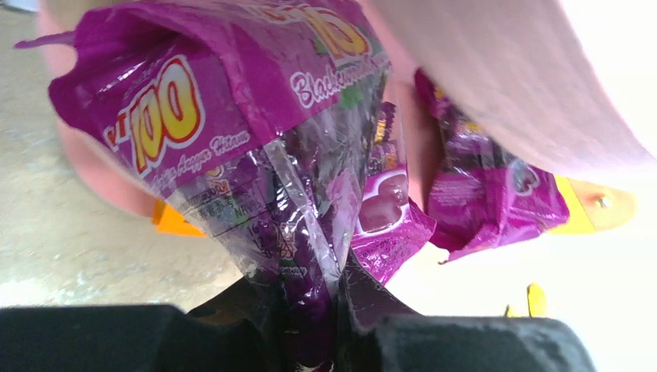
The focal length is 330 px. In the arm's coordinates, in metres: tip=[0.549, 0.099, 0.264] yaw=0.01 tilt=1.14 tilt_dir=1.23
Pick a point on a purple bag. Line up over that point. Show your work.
Purple bag: at (496, 203)
Going straight down, the gripper lands at: (182, 251)
Gap right in the image: about 0.144 m
Gap up in the image: about 0.032 m
Image right, in the arm's axes = (cos(yaw), sin(yaw)) = (cos(0.01), sin(0.01)) = (1.000, 0.010)
Image up, in the arm's axes = (-sin(yaw), cos(yaw)) = (-0.010, 1.000)
Move = gap right * image right + gap up * image up = 0.144 * (1.000, 0.010) + 0.032 * (-0.010, 1.000) = (0.144, 0.033) m
Goal = tip + move = (0.549, 0.099) + (0.144, 0.033) = (0.693, 0.132) m
Length of the move = sqrt(0.144^2 + 0.033^2) = 0.148 m
Lined up already (within 0.02 m)? 0.148 >= 0.02, so no
